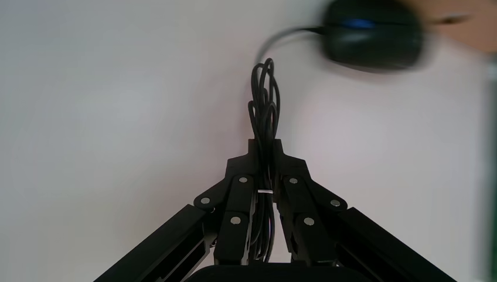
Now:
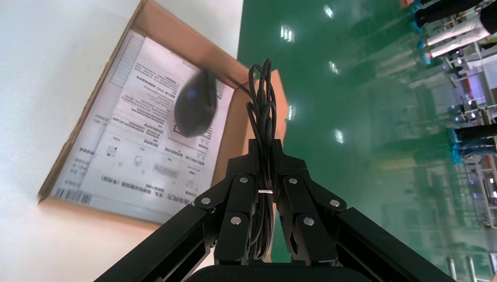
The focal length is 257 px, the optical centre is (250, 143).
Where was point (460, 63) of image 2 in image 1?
out of view
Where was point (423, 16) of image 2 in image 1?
out of view
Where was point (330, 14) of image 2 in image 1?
out of view
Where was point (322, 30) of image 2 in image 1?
out of view
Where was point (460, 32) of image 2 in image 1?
out of view
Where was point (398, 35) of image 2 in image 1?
out of view
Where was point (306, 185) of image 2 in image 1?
on the gripper
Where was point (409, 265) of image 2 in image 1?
on the gripper
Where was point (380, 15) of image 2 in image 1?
out of view
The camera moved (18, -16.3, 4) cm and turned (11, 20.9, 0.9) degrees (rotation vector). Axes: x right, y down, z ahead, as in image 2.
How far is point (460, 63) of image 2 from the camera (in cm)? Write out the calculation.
In image 1: out of view, so can't triangulate
Depth by eye ≈ 407.3 cm
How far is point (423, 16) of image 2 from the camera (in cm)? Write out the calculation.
In image 1: out of view, so can't triangulate
Depth by eye ≈ 344.0 cm
